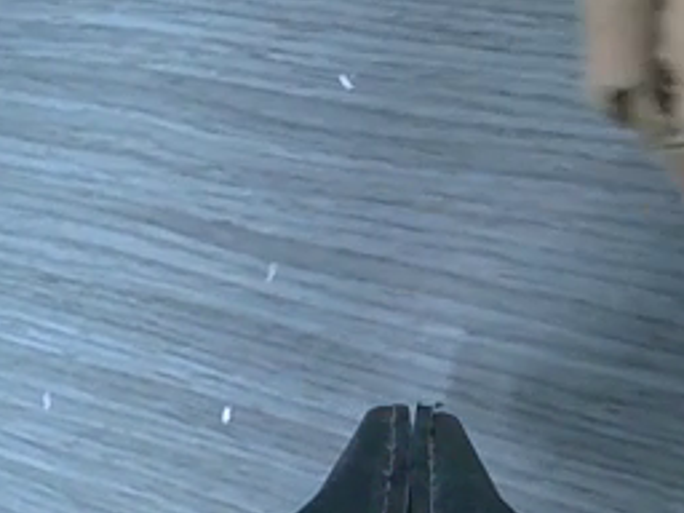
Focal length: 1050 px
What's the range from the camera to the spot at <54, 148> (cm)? 21.4 centimeters
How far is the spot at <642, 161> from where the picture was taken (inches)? 6.2 inches
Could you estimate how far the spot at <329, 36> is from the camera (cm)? 18.5 centimeters
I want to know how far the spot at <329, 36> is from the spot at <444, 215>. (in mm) 39 millimeters
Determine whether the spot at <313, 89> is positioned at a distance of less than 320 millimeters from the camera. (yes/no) yes
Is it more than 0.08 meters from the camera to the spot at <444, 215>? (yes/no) yes
